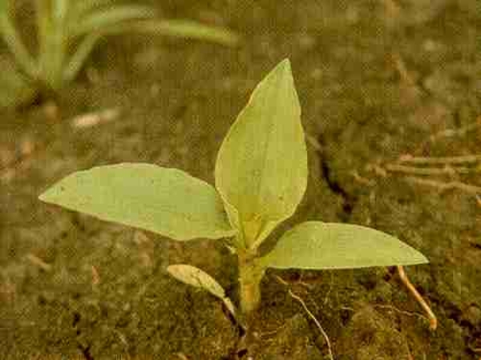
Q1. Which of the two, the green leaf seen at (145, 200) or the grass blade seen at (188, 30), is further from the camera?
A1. The grass blade, I'd say.

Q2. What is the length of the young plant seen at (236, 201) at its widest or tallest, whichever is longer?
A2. Around 5.9 cm, longest side.

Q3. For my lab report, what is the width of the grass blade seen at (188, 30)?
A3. 0.4 cm

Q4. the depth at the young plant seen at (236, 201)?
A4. 16.9 cm, roughly.

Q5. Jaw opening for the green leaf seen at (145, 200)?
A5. 1.0 cm, roughly.

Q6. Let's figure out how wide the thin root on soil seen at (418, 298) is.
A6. About 0.1 cm across.

